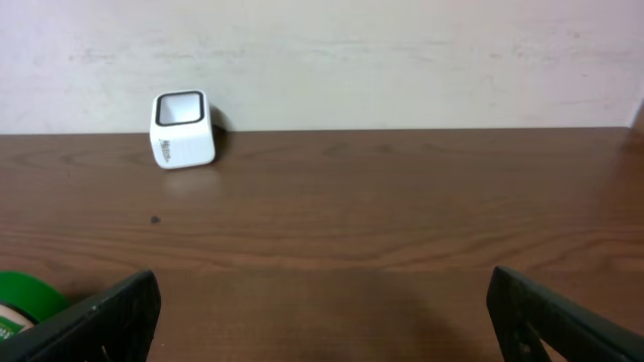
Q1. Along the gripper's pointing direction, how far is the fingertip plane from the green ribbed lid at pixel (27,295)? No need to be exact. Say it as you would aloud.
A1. ten centimetres

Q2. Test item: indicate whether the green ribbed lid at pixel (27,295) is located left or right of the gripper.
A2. left

